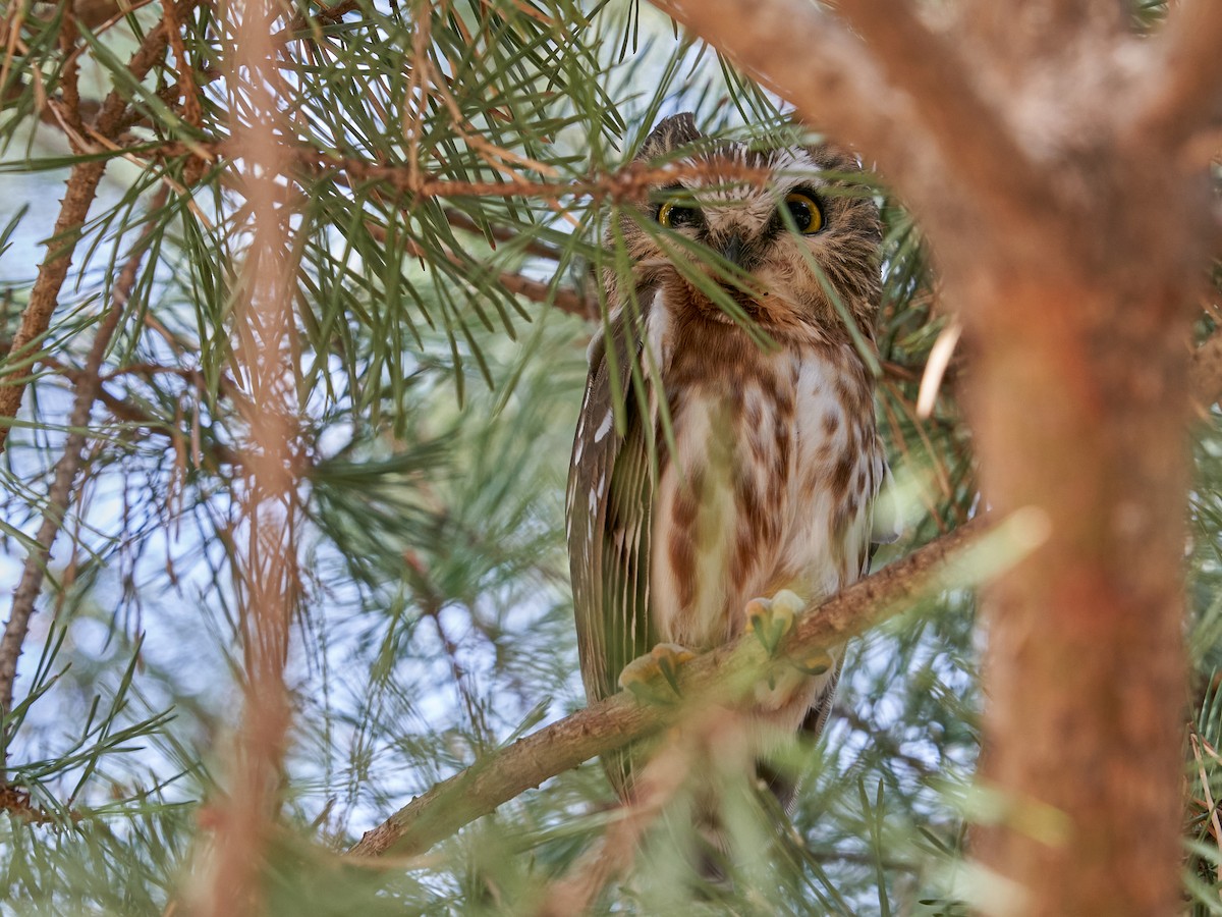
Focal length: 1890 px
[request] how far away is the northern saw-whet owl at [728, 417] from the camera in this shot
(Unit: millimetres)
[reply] That's 490 mm.
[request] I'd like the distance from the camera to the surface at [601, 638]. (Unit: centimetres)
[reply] It's 50.8 cm away.
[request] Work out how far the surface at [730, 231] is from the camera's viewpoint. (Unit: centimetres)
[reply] It's about 53.9 cm away.
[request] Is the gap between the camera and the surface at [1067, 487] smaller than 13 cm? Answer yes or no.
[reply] no
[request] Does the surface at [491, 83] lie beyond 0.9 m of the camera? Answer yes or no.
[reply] no
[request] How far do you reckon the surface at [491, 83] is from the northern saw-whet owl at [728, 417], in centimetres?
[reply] approx 12.7 cm
